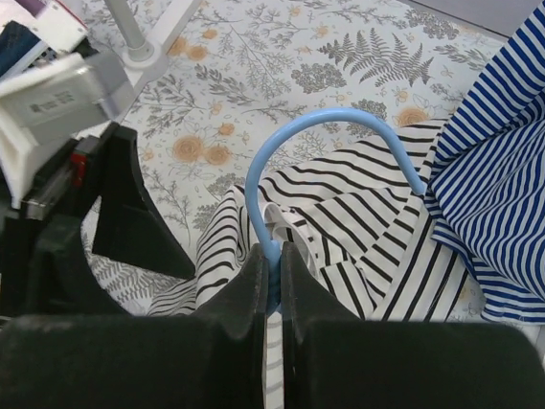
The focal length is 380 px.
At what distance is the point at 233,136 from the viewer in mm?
485

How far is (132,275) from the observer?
426 mm

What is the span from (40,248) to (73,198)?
0.181ft

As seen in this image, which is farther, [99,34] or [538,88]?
[99,34]

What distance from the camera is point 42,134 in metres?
0.169

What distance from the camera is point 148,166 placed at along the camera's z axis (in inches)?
18.85

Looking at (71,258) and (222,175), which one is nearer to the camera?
(71,258)

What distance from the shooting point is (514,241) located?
0.937 ft

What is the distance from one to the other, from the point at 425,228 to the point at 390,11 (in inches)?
13.23

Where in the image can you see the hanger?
(337,114)

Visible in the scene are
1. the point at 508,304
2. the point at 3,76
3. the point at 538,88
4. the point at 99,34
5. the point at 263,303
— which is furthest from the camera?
the point at 99,34

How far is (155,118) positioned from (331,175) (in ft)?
0.821

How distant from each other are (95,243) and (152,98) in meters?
0.303

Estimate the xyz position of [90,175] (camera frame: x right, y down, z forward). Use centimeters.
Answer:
(-10.3, -1.6, 21.4)

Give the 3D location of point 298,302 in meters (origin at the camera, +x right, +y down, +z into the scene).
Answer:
(0.006, 0.022, 0.086)

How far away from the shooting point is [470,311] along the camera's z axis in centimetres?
37.8

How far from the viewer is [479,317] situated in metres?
0.375

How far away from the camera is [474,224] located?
1.123 feet
